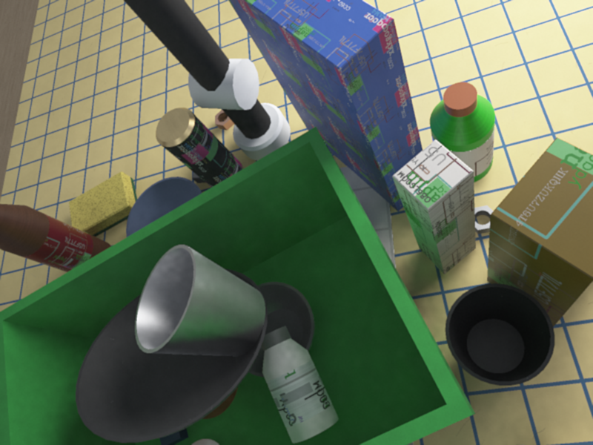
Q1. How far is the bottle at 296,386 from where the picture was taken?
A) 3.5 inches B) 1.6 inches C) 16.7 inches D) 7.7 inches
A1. C

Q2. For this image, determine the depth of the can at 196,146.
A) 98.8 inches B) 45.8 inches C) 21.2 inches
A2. C

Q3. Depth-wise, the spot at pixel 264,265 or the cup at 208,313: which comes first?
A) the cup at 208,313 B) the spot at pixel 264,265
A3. A

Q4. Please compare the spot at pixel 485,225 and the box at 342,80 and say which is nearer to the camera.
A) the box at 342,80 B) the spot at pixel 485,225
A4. A

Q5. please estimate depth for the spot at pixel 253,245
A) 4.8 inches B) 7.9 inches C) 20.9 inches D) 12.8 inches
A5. C

